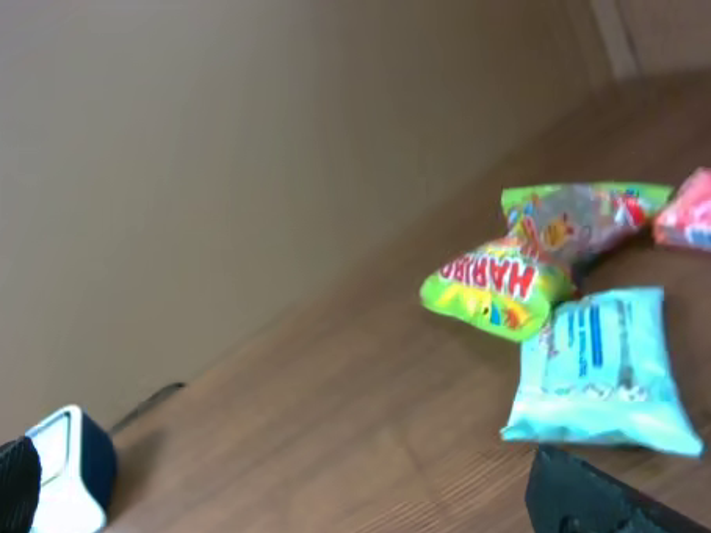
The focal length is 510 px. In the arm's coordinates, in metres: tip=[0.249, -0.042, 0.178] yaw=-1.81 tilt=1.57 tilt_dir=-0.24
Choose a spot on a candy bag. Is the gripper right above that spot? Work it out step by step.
Candy bag: at (595, 398)
Spot straight below the gripper: below the picture
Offset right in the picture ≈ 0.082 m
Offset up in the picture ≈ 0.137 m
Picture right, in the arm's axes = (cos(yaw), sin(yaw)) = (cos(-1.81), sin(-1.81)) = (-0.237, -0.972)
Picture up, in the arm's axes = (-sin(yaw), cos(yaw)) = (0.972, -0.237)
Move = offset right · picture right + offset up · picture up = 0.082 · (-0.237, -0.972) + 0.137 · (0.972, -0.237) = (0.114, -0.112) m
New position = tip + move = (0.249, -0.042) + (0.114, -0.112) = (0.363, -0.154) m
Length of the move = √(0.114² + (-0.112)²) = 0.160 m
Lined up (within 0.02 m)? 0.160 ≥ 0.02, so no
